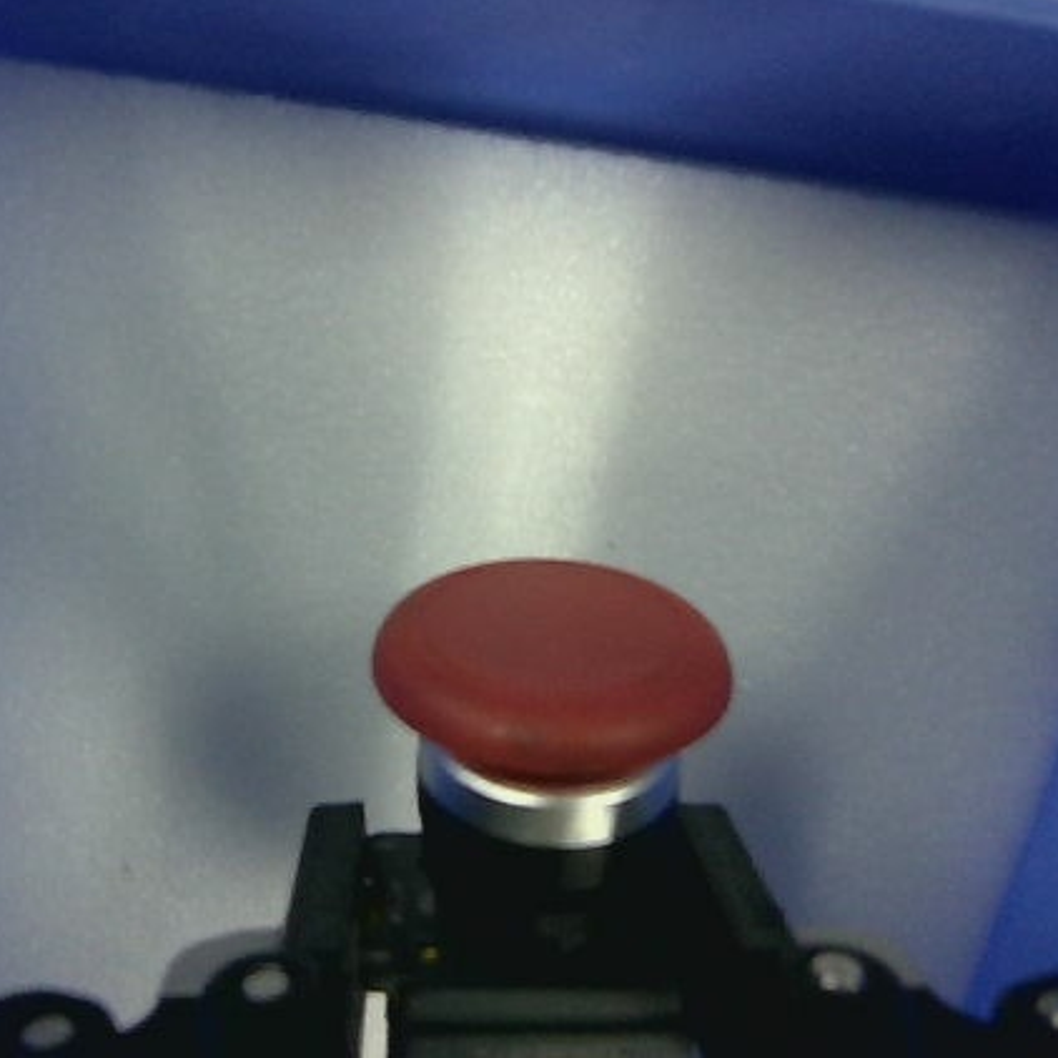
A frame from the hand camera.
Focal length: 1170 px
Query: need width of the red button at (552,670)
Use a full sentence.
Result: The width across the red button at (552,670) works out to 4.1 centimetres.
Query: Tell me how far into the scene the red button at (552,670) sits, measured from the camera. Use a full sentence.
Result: The red button at (552,670) sits 13.3 centimetres from the camera.
